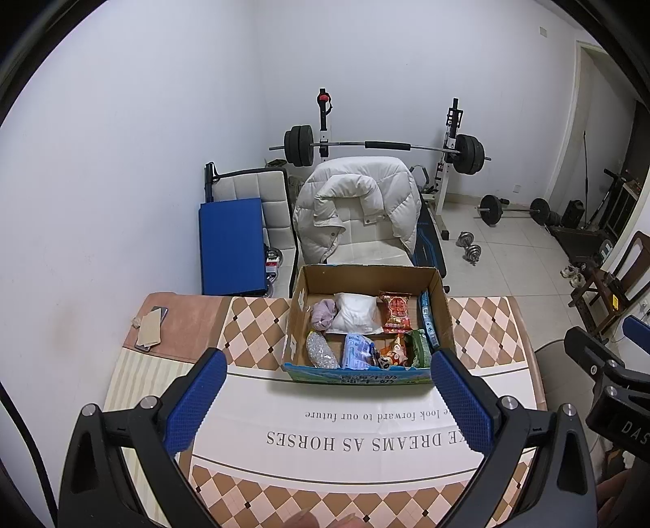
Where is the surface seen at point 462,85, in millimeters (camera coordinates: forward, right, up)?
(1309, 1068, 1514)

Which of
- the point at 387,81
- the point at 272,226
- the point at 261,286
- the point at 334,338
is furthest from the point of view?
the point at 387,81

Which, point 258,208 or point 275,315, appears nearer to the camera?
point 275,315

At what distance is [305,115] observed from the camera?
1638 millimetres

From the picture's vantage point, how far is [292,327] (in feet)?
1.655

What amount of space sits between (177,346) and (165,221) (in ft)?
1.541

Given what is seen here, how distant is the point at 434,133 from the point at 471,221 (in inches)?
33.26

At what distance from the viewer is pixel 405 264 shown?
1.104 meters

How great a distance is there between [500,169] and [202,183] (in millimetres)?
2444

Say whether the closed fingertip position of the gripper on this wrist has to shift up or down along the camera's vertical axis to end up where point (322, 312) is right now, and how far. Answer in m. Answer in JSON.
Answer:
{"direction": "down", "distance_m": 0.042}

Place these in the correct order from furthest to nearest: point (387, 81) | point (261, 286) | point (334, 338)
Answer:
1. point (387, 81)
2. point (261, 286)
3. point (334, 338)

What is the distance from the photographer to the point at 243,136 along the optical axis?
1.297m

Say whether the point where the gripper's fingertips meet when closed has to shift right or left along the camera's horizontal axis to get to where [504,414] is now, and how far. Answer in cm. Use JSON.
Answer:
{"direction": "right", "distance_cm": 6.0}

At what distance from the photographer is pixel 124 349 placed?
0.538 metres

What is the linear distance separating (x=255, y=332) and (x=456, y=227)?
1.916 m

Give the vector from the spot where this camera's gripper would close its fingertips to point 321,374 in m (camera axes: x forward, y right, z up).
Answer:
(0.308, -0.011, -0.147)

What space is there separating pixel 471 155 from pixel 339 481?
1879 mm

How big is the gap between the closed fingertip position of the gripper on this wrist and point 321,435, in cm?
40.2

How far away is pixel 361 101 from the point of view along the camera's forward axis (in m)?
1.539

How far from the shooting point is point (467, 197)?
6.813 ft

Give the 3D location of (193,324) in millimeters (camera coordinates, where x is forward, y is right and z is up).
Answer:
(607, -368, -131)

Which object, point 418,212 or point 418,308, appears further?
point 418,212

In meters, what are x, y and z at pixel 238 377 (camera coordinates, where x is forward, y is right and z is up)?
(0.507, -0.203, -0.229)

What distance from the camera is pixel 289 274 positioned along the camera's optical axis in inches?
43.25

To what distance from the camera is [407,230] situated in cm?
108.9

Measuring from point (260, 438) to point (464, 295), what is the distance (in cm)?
145.5

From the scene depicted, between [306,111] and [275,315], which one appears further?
[306,111]
